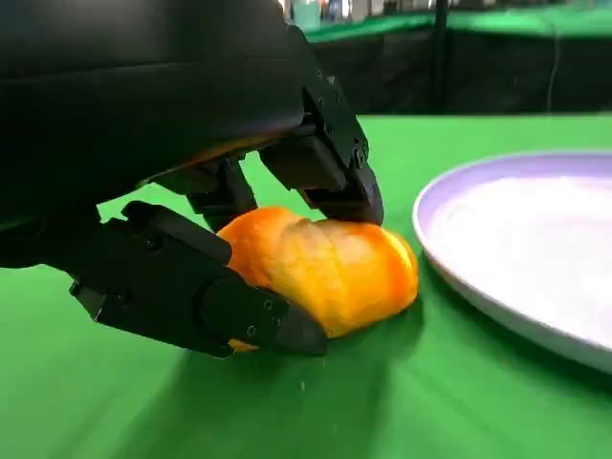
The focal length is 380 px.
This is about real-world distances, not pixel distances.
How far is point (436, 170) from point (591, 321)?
203mm

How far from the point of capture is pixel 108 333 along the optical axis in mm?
184

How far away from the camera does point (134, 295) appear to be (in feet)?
0.296

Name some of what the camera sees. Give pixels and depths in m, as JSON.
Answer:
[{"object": "bread", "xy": [320, 273], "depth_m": 0.142}]

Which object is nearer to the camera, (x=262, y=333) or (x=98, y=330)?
(x=262, y=333)

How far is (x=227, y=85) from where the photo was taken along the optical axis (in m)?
0.073

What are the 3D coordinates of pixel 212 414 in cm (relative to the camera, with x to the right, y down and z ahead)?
(-3.6, 6.7, 13.7)

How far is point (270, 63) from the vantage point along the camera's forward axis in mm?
80

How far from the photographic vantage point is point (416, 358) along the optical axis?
0.150 metres

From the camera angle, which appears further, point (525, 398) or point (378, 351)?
point (378, 351)

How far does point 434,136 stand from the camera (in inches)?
17.04

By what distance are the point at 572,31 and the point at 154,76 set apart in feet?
3.220

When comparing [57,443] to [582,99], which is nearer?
[57,443]

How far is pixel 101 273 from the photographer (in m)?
0.085

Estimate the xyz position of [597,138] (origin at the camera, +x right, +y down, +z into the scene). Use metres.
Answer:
(0.281, -0.092, 0.366)

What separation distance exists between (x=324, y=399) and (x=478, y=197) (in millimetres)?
173

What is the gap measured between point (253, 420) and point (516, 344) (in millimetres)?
106

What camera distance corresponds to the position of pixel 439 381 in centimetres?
13.9
